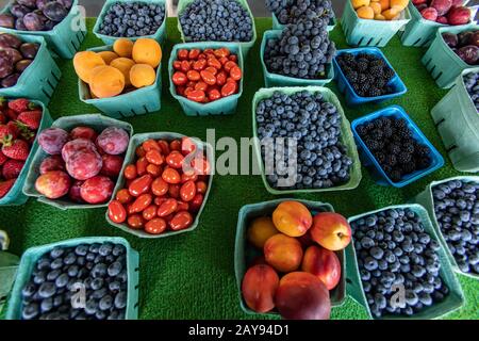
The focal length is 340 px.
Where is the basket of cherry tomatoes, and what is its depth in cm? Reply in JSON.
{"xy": [162, 185], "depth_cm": 42.8}
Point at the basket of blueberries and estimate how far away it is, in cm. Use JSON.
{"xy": [77, 281], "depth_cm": 37.1}
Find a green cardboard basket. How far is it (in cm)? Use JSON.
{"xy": [72, 243], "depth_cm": 39.4}
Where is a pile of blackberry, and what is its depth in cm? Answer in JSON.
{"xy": [394, 146], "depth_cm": 48.5}
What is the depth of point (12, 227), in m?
0.463
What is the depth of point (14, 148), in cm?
45.2
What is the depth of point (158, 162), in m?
0.442
